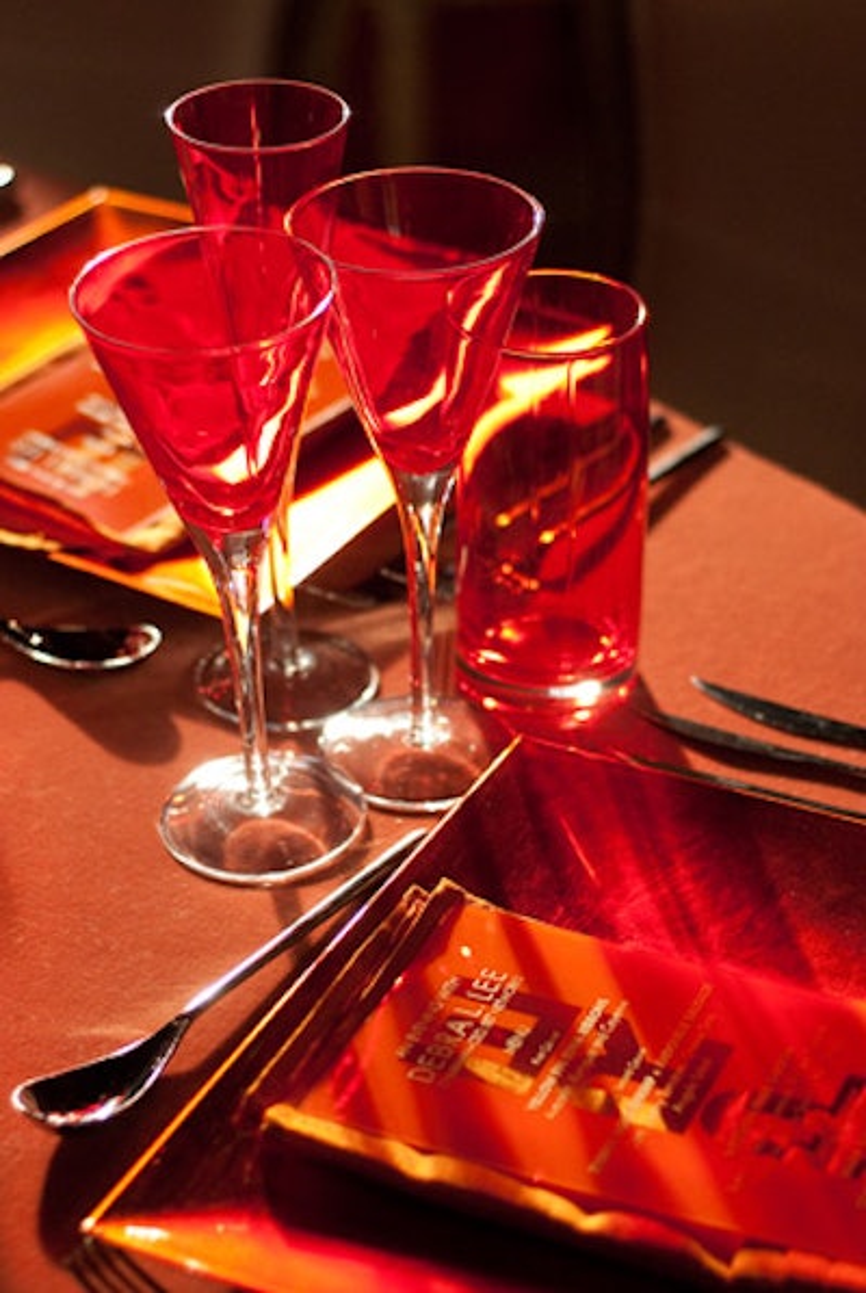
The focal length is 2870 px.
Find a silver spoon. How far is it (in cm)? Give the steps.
Pixel: (154, 1053)
Edge pixels: (42, 1122), (423, 837)
Size in the image = √((423 - 42)² + (1122 - 837)²) = 476 px
True size ≈ 13.3 cm
Distance = focal length × true size / size in the image = 2870 × 13.3 / 476 = 80.2 cm
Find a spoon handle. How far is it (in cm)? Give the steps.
Pixel: (304, 923)
Edge pixels: (180, 1016), (425, 832)
Size in the image = √((425 - 180)² + (1016 - 832)²) = 306 px
True size ≈ 9.2 cm
Distance = focal length × true size / size in the image = 2870 × 9.2 / 306 = 86.3 cm
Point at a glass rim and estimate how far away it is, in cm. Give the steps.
Pixel: (198, 239)
Edge pixels: (70, 299), (332, 284)
Size in the image = √((332 - 70)² + (299 - 284)²) = 262 px
True size ≈ 7.8 cm
Distance = focal length × true size / size in the image = 2870 × 7.8 / 262 = 85.4 cm
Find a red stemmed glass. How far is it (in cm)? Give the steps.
Pixel: (228, 488)
Edge pixels: (195, 228), (267, 878)
Size in the image = √((267 - 195)² + (878 - 228)²) = 654 px
True size ≈ 19.3 cm
Distance = focal length × true size / size in the image = 2870 × 19.3 / 654 = 84.7 cm
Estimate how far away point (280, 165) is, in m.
0.949
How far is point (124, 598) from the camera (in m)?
1.039
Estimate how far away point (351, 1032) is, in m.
0.774
